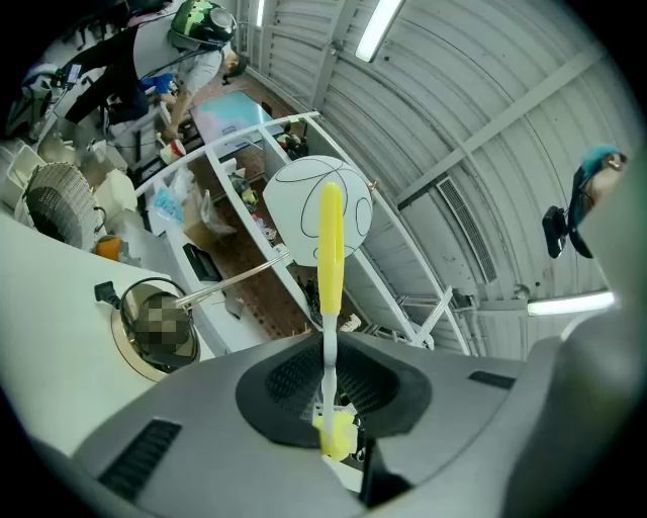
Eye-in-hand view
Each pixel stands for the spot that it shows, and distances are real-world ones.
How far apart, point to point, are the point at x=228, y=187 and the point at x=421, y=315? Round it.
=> Approx. 7 feet
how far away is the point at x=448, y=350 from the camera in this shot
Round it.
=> Approx. 4 feet
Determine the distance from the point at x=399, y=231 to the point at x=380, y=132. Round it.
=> Approx. 5 feet
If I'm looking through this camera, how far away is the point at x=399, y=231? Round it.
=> Approx. 4 feet
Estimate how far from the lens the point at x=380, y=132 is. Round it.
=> Approx. 5 feet
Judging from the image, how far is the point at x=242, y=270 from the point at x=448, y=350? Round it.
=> Approx. 8 feet
